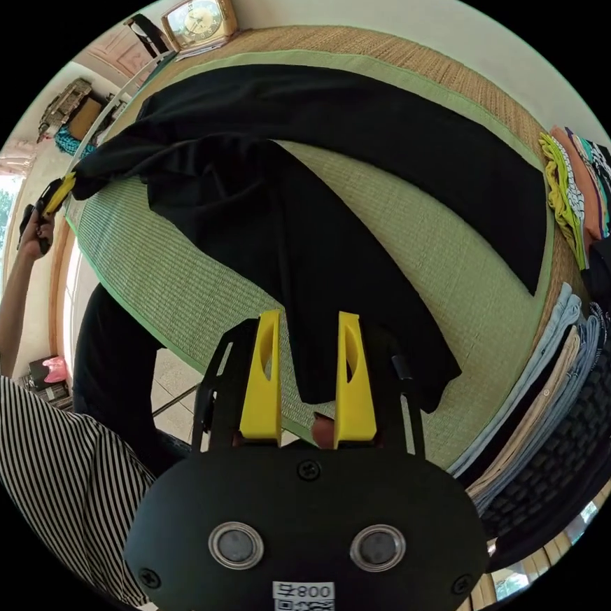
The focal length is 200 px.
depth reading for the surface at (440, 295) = 0.184 m
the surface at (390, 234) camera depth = 0.191 m
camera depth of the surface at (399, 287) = 0.179 m
